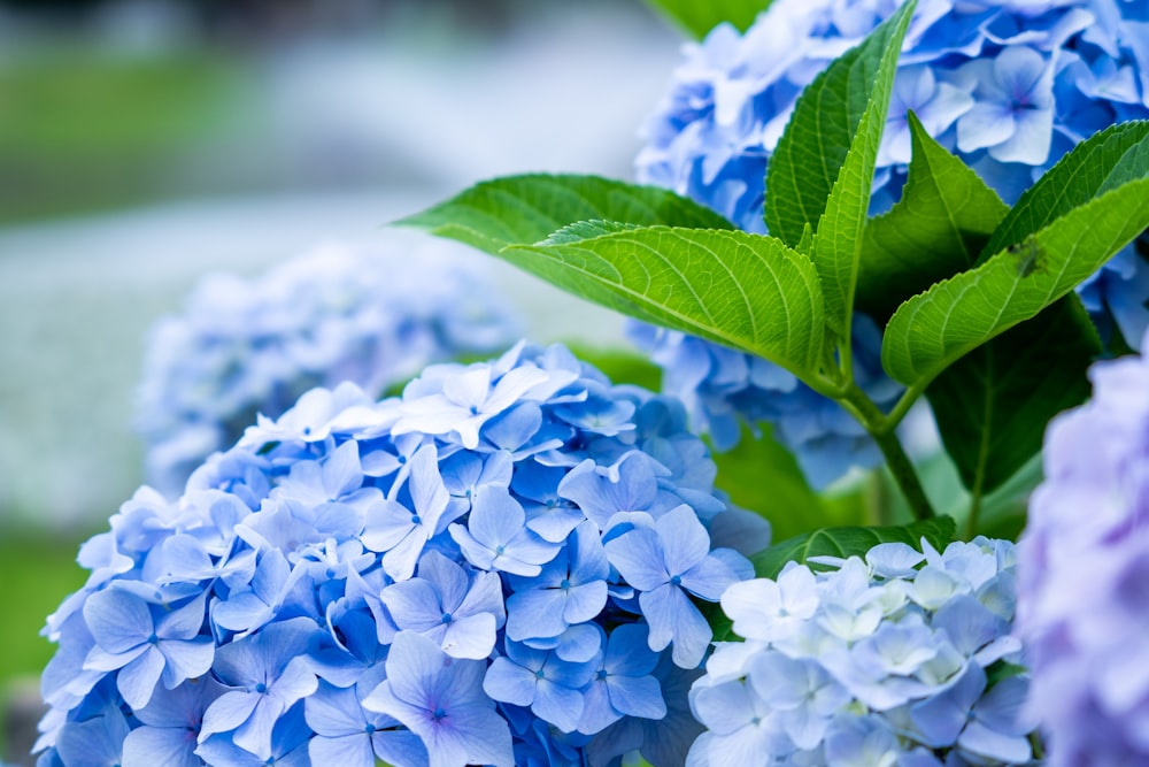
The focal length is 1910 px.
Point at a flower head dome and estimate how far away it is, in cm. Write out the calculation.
Pixel: (307, 339)
Endpoints: (141, 401), (479, 274)
Apparent span = sqrt((479 - 141)^2 + (401 - 274)^2) = 361 px
Physical span ≈ 13.9 cm
Depth = focal length * physical span / apparent span = 1910 * 13.9 / 361 = 73.5 cm
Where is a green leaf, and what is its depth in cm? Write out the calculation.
Pixel: (554, 208)
Endpoints: (395, 222), (729, 222)
Apparent span = 729 - 395 = 334 px
Physical span ≈ 9.4 cm
Depth = focal length * physical span / apparent span = 1910 * 9.4 / 334 = 53.8 cm
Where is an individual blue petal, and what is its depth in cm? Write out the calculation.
Pixel: (676, 624)
Endpoints: (653, 591), (701, 661)
Apparent span = sqrt((701 - 653)^2 + (661 - 591)^2) = 85 px
Physical span ≈ 2.0 cm
Depth = focal length * physical span / apparent span = 1910 * 2.0 / 85 = 44.9 cm
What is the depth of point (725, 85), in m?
0.54
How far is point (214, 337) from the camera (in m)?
0.73
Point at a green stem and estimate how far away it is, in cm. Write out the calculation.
Pixel: (889, 451)
Endpoints: (850, 385), (930, 518)
Apparent span = sqrt((930 - 850)^2 + (518 - 385)^2) = 155 px
Physical span ≈ 4.2 cm
Depth = focal length * physical span / apparent span = 1910 * 4.2 / 155 = 51.8 cm
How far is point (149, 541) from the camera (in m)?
0.48
